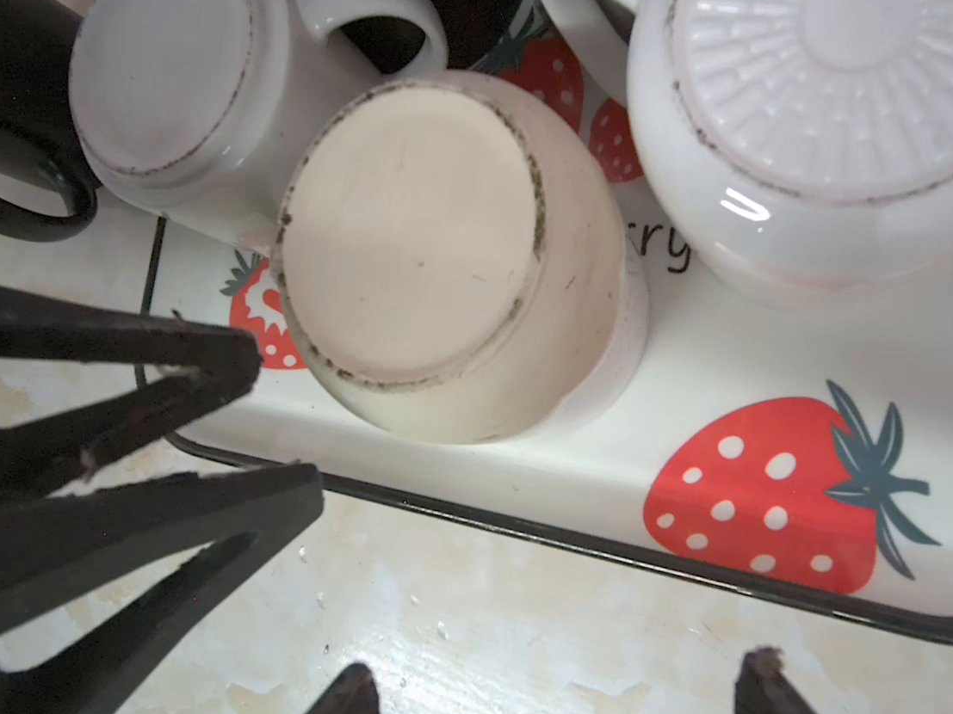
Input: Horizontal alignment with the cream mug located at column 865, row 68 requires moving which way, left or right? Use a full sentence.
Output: To reach the cream mug located at column 865, row 68, the hand has to go right.
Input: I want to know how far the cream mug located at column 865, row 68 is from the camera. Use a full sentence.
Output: Seen from the camera, the cream mug located at column 865, row 68 lies at a depth of 11.1 cm.
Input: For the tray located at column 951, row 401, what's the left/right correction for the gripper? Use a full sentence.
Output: The arm's lateral step to align the jaws with the tray is 12.6 cm to the right.
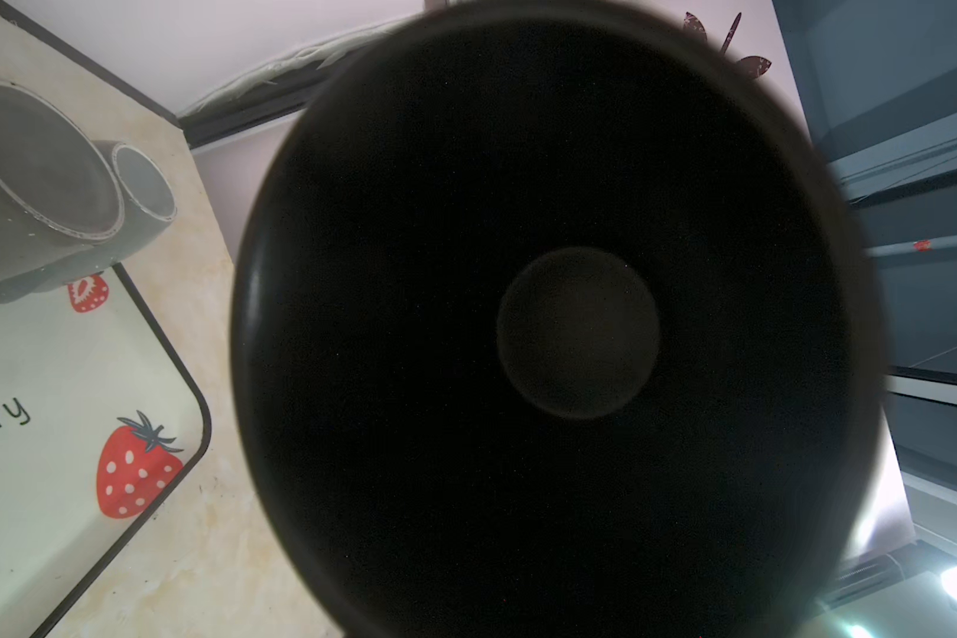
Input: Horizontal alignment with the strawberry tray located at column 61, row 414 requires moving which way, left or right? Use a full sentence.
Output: To reach the strawberry tray, the hand has to go left.
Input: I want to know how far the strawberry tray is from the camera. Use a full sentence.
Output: Seen from the camera, the strawberry tray lies at a depth of 27.3 cm.
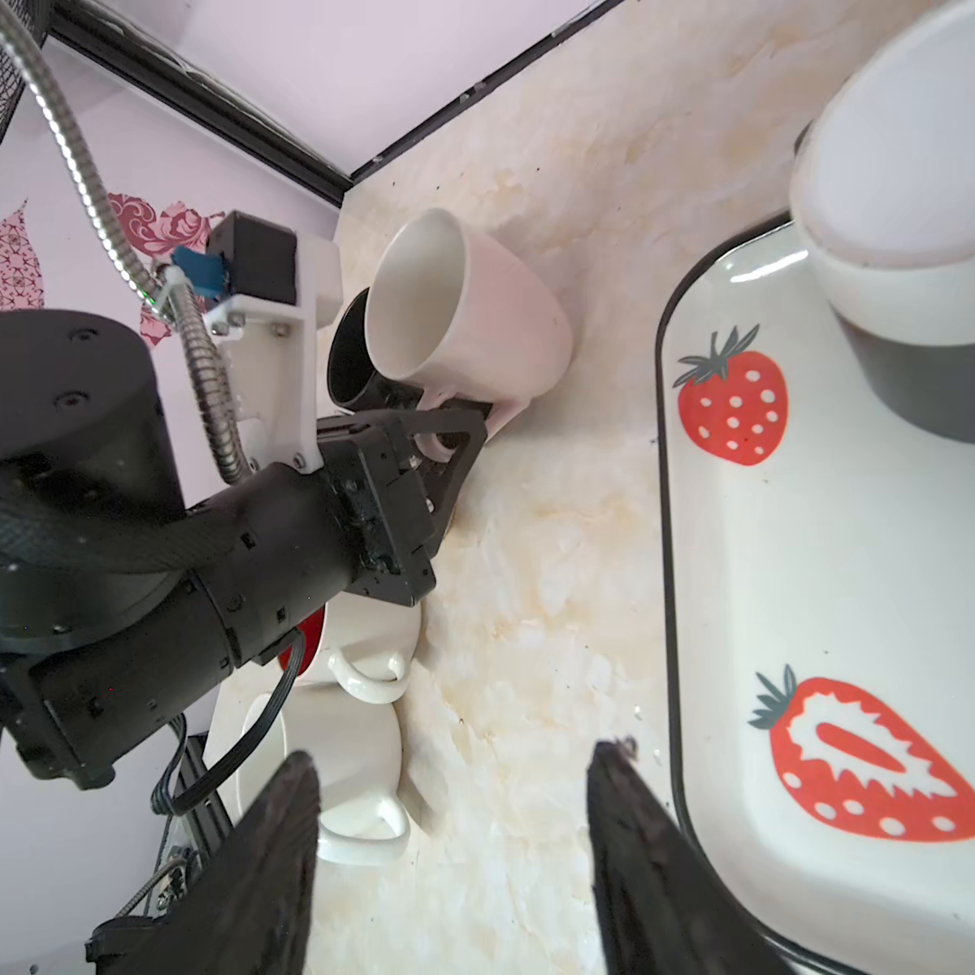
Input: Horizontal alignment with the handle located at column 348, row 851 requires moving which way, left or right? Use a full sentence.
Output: To reach the handle located at column 348, row 851, the hand has to go left.
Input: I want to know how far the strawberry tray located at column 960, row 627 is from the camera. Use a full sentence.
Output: Seen from the camera, the strawberry tray lies at a depth of 17.9 cm.
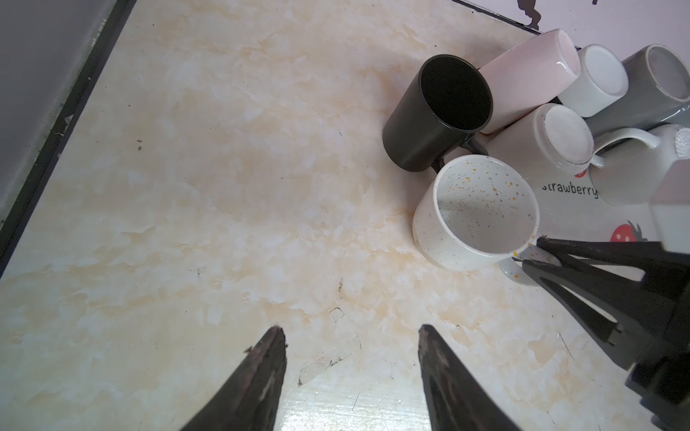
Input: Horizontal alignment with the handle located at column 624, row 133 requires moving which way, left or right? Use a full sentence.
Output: To reach the handle located at column 624, row 133, the hand has to go right.
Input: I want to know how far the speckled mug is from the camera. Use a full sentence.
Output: Seen from the camera, the speckled mug lies at a depth of 26.2 cm.
